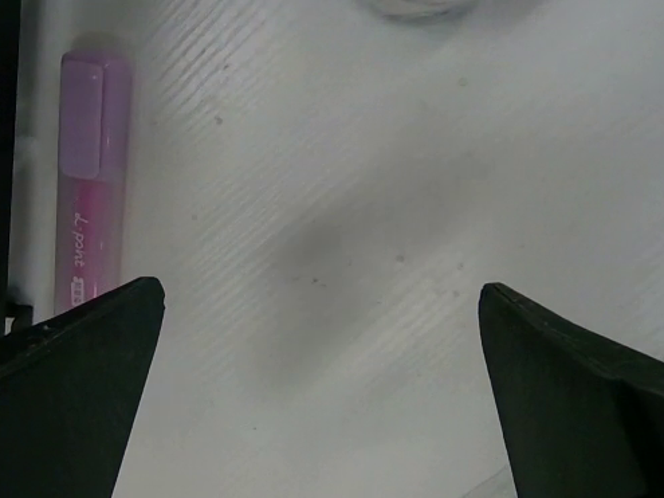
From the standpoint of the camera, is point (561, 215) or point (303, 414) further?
point (303, 414)

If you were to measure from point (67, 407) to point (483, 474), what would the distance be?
193 millimetres

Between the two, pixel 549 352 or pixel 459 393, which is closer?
pixel 549 352

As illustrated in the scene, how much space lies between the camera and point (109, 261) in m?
0.207

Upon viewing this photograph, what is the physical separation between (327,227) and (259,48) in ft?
0.236

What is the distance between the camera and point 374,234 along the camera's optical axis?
20.8 centimetres

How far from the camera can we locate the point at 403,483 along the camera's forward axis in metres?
0.238

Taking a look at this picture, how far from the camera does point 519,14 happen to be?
18.5 cm

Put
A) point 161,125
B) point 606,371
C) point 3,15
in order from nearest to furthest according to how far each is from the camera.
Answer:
point 606,371 < point 3,15 < point 161,125

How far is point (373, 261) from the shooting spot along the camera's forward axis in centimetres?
21.1

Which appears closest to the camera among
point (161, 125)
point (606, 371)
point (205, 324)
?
point (606, 371)

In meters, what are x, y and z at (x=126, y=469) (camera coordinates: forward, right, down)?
(0.240, -0.093, 0.100)

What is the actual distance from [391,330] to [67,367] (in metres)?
0.140

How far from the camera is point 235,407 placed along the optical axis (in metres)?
0.230

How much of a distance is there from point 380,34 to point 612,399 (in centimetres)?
15.1

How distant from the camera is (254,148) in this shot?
0.657 feet

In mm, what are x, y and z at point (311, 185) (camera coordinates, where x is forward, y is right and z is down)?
(204, -8, -25)

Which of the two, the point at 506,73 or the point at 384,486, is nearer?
the point at 506,73

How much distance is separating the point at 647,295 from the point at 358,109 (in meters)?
0.140

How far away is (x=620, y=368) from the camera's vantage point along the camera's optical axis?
0.279 ft

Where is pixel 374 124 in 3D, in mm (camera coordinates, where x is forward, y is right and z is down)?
(197, 16, -47)

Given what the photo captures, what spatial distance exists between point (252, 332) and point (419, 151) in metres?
0.100

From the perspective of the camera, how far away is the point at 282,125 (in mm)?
198
